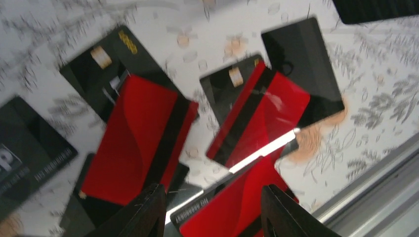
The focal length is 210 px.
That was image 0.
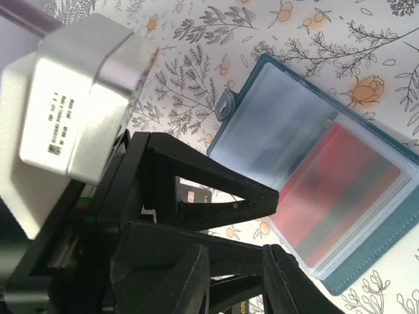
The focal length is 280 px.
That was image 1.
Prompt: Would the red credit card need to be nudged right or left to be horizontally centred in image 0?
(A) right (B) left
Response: A

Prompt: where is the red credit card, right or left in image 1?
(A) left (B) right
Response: B

